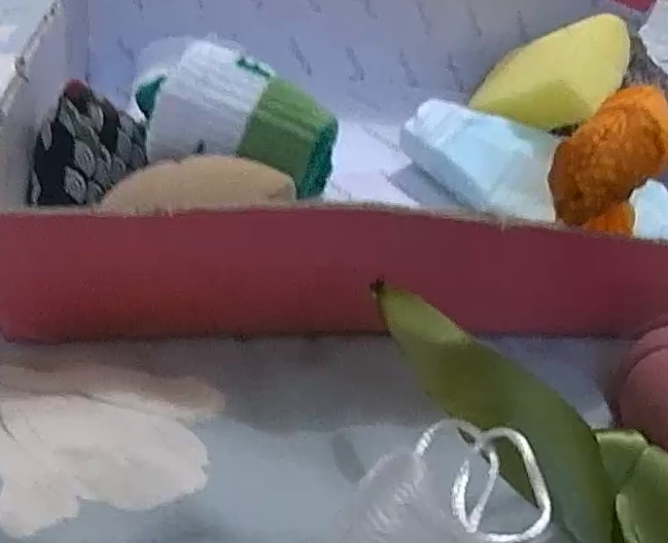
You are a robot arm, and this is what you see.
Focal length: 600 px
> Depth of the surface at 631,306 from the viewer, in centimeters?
17.6 cm.
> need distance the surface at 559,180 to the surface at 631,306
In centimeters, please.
5.8 cm.
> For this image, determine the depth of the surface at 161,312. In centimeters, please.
15.0 cm.
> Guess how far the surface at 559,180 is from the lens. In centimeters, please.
14.7 cm.
